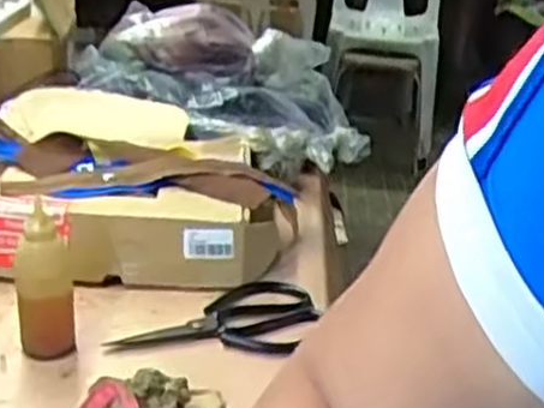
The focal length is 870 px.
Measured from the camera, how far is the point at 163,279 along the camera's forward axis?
2.862ft

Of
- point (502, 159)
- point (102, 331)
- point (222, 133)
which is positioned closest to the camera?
point (502, 159)

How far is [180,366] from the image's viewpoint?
2.489 feet

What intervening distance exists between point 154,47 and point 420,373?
35.66 inches

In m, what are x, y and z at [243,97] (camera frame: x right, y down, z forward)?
(-0.037, -0.137, 1.119)

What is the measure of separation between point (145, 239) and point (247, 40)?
39.4 centimetres

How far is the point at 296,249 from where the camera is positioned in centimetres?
98.7

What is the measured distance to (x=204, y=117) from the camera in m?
1.08

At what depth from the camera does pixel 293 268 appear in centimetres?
96.8

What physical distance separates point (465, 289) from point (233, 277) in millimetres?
640

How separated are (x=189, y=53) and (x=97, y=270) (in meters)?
0.38

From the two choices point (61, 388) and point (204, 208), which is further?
point (204, 208)

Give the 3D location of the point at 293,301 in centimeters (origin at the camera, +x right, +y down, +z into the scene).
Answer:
(2.2, 9.8, 86.6)

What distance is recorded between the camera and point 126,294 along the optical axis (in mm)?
854

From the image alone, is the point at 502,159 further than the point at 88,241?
No

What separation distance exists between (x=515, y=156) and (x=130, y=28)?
93.1cm

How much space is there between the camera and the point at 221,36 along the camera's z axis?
3.670 ft

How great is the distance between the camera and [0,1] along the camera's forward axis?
1083mm

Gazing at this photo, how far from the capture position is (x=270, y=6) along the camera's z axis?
2890 millimetres

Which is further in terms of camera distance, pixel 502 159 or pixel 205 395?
pixel 205 395

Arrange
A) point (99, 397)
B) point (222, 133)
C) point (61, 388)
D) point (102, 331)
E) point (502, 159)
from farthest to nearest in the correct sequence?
point (222, 133)
point (102, 331)
point (61, 388)
point (99, 397)
point (502, 159)

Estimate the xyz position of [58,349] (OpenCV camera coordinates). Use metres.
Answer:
(-0.188, 0.128, 0.764)

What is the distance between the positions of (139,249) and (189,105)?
29.7 centimetres
